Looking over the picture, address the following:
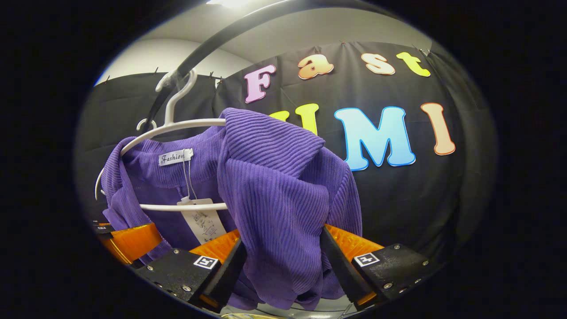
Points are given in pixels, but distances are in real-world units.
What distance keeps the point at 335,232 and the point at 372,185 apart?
53.4cm

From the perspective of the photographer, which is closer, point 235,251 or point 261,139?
point 235,251

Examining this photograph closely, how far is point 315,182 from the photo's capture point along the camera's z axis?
136 mm

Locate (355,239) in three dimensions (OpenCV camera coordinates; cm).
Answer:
(5.9, 7.3, 9.2)

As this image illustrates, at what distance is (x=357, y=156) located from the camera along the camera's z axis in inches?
22.32

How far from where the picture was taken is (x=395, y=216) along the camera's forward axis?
0.454m

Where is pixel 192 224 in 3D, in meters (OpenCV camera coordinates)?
(-0.117, 0.088, 0.136)

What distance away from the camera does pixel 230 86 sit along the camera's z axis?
0.998 metres

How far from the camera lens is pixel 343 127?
60.7cm

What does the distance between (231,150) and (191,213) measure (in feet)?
0.356

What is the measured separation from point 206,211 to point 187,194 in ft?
0.106

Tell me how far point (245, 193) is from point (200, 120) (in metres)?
0.089

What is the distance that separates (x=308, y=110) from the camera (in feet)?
2.296

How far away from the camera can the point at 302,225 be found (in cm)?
11.0

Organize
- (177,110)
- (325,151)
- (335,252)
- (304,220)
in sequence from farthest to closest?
1. (177,110)
2. (325,151)
3. (304,220)
4. (335,252)

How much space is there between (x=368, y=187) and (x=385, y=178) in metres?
0.088

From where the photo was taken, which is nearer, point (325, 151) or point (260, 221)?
point (260, 221)

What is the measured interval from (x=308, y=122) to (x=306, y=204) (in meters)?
0.659

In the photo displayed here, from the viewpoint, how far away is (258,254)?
100mm

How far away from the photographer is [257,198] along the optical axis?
0.324 feet

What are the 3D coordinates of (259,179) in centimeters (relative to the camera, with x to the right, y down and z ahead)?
(-1.8, 1.3, 9.9)

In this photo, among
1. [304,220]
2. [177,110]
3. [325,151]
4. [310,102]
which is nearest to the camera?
[304,220]

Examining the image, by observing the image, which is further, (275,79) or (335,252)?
(275,79)
